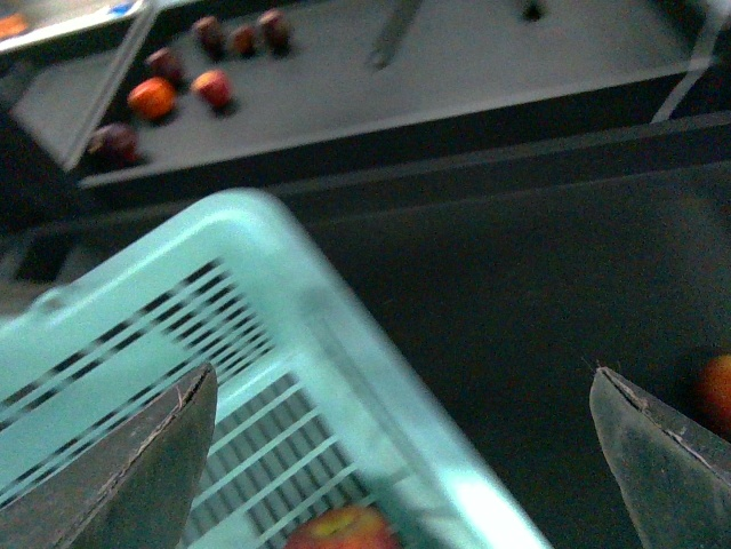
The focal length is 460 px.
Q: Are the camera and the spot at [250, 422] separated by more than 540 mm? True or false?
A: False
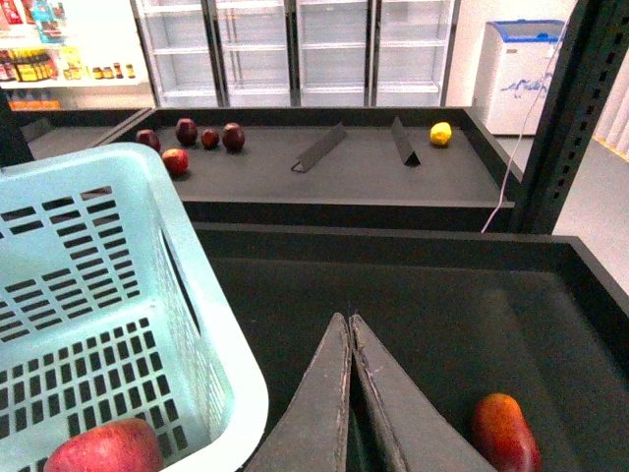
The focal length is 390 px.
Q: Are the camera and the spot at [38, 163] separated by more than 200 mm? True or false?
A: True
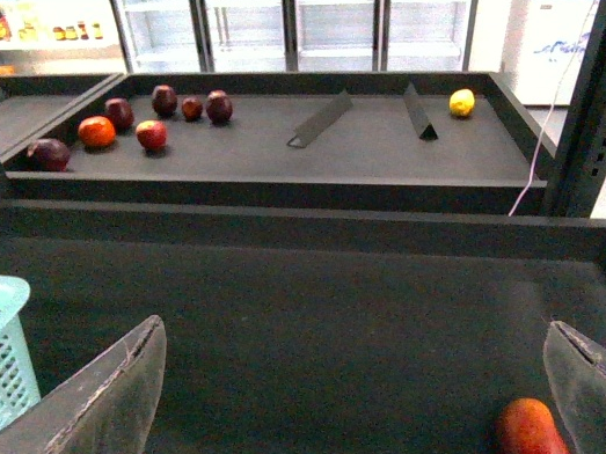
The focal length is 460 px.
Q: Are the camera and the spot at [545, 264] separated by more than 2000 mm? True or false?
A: False
